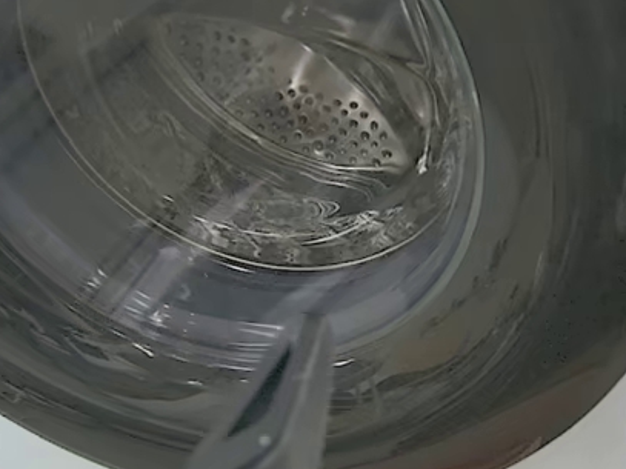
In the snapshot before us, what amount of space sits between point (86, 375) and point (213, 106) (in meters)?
0.19

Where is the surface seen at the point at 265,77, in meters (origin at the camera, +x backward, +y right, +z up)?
(-0.452, -0.027, 0.088)

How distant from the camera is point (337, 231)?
1.617ft

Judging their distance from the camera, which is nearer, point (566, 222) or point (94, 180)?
point (566, 222)

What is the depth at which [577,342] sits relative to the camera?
38.3 cm

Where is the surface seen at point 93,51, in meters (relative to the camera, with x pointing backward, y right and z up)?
(-0.466, -0.122, 0.102)

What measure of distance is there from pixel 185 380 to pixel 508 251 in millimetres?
235

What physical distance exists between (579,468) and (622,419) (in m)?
0.06

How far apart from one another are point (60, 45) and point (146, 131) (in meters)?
0.06

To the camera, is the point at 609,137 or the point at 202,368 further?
the point at 202,368

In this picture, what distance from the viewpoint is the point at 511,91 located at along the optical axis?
1.127ft

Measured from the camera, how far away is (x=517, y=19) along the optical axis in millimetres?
320

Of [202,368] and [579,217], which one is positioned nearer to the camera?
[579,217]

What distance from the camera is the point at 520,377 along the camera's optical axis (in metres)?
0.41

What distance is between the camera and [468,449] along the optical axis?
447 millimetres

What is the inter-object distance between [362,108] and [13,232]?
226 millimetres

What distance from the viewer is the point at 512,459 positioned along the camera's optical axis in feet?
1.43

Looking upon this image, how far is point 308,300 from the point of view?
500 millimetres

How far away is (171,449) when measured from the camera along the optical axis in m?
0.52

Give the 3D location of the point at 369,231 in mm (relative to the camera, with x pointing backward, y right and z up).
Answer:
(-484, 34, 2)

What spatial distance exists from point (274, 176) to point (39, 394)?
8.28 inches
